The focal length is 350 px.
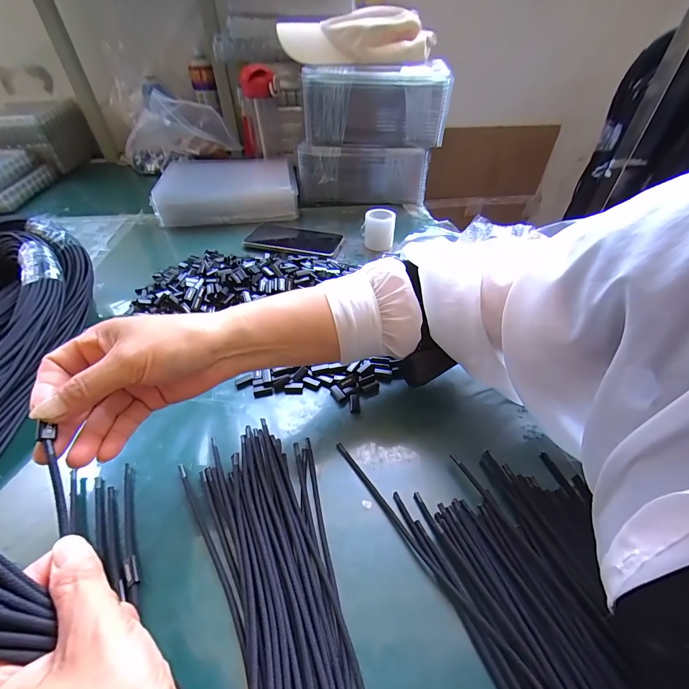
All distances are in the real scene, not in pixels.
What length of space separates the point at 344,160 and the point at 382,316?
1.631ft

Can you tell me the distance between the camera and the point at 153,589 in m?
0.243

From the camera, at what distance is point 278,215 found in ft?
2.164

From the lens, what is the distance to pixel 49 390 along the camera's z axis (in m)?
0.216

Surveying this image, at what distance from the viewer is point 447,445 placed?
14.00 inches

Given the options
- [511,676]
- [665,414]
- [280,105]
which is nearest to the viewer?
[665,414]

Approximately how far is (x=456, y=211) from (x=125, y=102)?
1030 mm

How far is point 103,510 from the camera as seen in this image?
275mm

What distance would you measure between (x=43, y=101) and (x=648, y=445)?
137.8 centimetres

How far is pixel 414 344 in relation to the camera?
0.303m

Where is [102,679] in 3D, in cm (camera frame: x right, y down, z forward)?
(-9.8, 13.6, 14.0)

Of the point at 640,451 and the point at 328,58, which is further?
the point at 328,58

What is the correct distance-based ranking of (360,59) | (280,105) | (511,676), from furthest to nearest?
1. (280,105)
2. (360,59)
3. (511,676)

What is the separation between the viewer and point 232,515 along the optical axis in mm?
267

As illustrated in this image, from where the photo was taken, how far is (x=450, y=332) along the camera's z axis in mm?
292

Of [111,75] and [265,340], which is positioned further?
[111,75]

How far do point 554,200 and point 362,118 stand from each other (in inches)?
34.13

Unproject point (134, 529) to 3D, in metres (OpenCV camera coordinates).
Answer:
(-0.161, 0.141, 0.264)

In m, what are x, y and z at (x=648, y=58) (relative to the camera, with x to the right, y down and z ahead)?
(0.536, -0.504, 0.608)

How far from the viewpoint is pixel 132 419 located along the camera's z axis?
0.244 metres

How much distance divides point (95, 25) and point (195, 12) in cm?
23.8

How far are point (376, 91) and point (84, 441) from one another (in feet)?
2.182

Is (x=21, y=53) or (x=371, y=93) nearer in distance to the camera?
(x=371, y=93)
